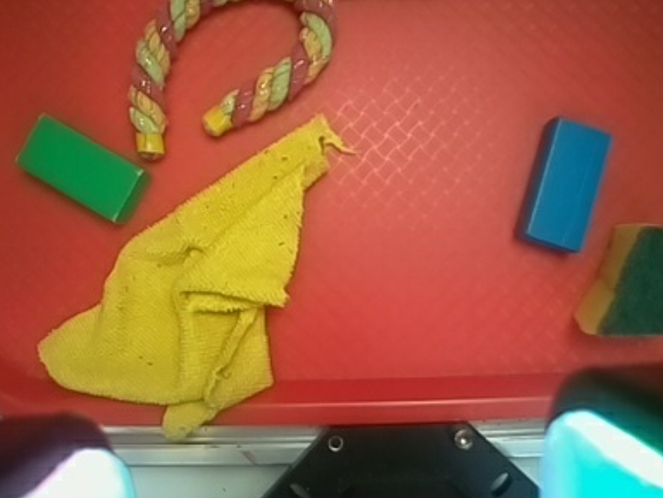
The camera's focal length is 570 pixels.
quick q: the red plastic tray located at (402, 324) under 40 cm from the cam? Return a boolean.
true
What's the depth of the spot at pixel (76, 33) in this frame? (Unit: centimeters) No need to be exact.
~30 cm
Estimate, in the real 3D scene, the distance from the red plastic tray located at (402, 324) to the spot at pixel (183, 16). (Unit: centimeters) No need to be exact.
~20 cm
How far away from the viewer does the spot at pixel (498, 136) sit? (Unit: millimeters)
~296 mm
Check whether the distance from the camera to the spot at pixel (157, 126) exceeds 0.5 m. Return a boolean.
false
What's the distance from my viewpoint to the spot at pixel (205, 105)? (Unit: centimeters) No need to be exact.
~30 cm
